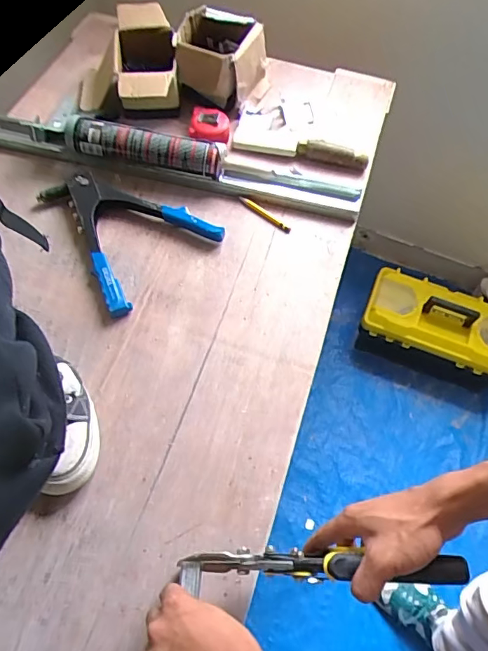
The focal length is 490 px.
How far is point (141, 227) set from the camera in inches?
28.74

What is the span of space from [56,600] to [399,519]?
1.113 feet

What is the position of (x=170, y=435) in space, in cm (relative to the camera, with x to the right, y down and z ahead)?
(-8.6, 12.8, 57.0)

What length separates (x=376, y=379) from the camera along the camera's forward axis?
4.642ft

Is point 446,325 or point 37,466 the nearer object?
point 37,466

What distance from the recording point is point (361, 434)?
133.0 cm

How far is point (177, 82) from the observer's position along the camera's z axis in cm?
83.3

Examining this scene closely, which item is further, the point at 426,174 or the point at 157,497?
the point at 426,174

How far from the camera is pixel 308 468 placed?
127.8 cm

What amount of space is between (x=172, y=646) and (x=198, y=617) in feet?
0.089

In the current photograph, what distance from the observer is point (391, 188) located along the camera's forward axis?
1.340m

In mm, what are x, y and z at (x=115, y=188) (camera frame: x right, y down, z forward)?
(-195, -208, 743)

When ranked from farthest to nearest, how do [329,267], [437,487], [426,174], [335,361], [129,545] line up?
[335,361]
[426,174]
[329,267]
[129,545]
[437,487]

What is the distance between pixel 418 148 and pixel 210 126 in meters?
0.635

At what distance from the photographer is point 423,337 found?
50.79 inches

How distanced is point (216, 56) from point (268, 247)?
0.347 metres

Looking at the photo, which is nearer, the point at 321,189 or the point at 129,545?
the point at 129,545

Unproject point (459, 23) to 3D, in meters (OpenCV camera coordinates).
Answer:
(0.410, -0.574, 0.932)

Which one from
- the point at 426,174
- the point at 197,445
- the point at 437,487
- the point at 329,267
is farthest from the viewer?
the point at 426,174

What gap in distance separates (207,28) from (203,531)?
2.734ft

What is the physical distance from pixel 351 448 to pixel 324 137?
0.813 meters

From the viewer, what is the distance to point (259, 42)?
860 mm

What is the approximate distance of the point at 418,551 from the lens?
388mm
